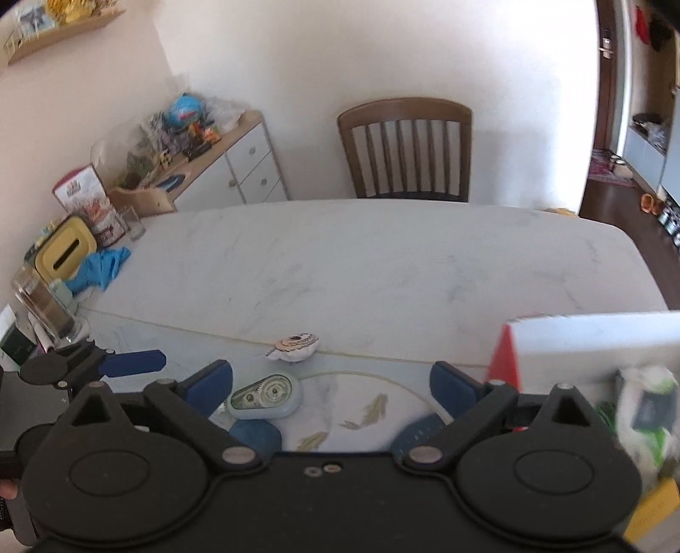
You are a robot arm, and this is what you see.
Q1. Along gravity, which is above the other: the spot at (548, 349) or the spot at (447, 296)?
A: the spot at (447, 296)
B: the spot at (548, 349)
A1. B

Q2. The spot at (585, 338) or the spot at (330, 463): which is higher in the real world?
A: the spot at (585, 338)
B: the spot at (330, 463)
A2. B

